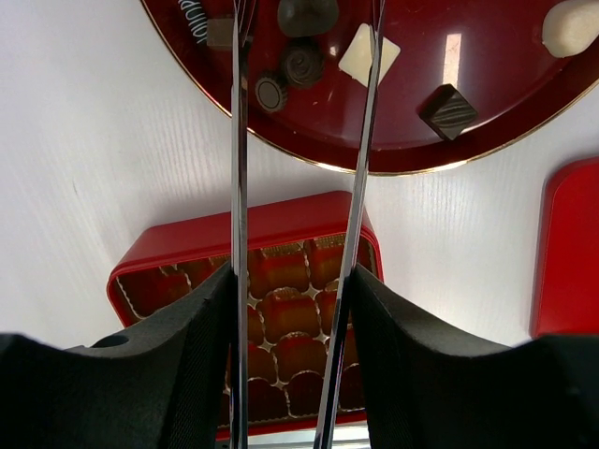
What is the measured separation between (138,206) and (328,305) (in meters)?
0.166

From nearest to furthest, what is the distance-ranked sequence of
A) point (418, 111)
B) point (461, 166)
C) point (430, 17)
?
point (430, 17) < point (418, 111) < point (461, 166)

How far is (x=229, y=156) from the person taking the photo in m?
0.260

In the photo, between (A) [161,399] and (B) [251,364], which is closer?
(A) [161,399]

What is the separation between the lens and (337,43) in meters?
0.223

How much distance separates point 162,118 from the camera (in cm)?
24.8

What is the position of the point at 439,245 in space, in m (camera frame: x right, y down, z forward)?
(0.111, 0.015, 0.292)

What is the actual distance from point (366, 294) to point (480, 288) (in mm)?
242

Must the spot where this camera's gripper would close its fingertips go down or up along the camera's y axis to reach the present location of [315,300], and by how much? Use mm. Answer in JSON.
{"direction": "down", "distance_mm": 37}

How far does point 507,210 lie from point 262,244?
0.189m

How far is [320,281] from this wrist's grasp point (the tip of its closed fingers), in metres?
0.112

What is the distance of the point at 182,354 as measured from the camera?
73 millimetres

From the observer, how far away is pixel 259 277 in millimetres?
272

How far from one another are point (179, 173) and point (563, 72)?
0.261m

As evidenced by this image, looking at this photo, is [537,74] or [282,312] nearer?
[537,74]

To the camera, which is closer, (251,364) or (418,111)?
(418,111)

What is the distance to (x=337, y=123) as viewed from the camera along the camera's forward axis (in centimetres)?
24.5

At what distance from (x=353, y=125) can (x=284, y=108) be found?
0.047 meters

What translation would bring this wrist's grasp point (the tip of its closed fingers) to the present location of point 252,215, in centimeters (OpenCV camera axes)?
(-3.1, -2.6, 11.5)

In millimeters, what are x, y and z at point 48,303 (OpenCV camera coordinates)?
(-224, 69, 323)

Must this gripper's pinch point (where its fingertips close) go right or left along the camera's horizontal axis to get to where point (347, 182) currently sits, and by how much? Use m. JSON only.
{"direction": "right", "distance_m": 0.038}

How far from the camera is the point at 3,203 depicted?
0.279 meters

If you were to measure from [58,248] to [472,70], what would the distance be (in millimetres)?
334

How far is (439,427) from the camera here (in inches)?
2.36

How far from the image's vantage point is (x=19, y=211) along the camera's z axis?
0.925ft

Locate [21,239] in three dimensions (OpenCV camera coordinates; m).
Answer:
(-0.225, 0.011, 0.293)

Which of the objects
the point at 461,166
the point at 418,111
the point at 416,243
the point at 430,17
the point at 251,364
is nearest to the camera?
the point at 430,17
